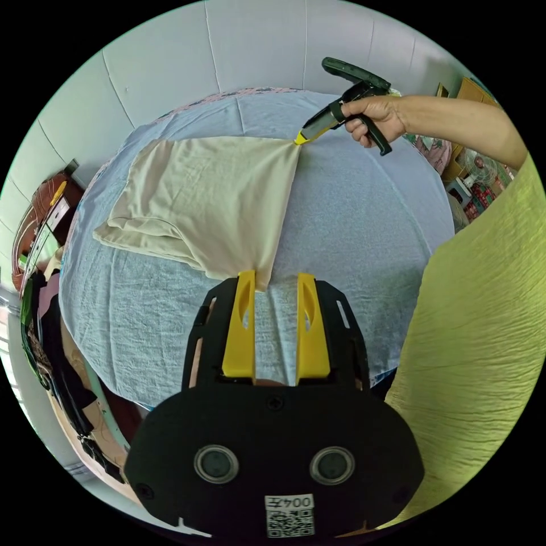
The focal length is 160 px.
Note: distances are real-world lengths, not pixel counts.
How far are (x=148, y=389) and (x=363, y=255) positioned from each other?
44.8 centimetres

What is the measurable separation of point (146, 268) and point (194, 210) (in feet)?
0.482

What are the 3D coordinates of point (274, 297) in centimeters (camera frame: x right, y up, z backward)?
(0.0, -2.9, -23.6)

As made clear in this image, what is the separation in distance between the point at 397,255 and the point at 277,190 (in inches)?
10.22

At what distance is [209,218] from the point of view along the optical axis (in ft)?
0.836

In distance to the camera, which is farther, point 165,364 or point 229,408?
point 165,364

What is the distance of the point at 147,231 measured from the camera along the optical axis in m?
0.255

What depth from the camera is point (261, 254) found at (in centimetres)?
24.1

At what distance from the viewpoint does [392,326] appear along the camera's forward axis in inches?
8.53

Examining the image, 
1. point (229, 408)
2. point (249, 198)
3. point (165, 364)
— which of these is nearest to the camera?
point (229, 408)

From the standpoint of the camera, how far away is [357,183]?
30.3cm

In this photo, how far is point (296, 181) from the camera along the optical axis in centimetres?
30.0

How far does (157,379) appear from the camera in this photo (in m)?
0.194

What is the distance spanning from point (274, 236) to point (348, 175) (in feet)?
0.840

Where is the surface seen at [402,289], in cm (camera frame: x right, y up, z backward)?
(23.1, -2.0, -23.4)

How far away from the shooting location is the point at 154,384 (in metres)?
0.191

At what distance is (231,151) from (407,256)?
474 millimetres

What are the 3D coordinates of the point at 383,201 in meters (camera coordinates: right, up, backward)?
(0.246, 0.174, -0.289)

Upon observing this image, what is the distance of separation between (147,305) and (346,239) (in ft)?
1.234

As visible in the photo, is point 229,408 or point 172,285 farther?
point 172,285

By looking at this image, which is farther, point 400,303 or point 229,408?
point 400,303

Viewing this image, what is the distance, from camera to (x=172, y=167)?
0.322m

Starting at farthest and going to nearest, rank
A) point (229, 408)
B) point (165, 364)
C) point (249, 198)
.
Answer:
point (249, 198) > point (165, 364) > point (229, 408)
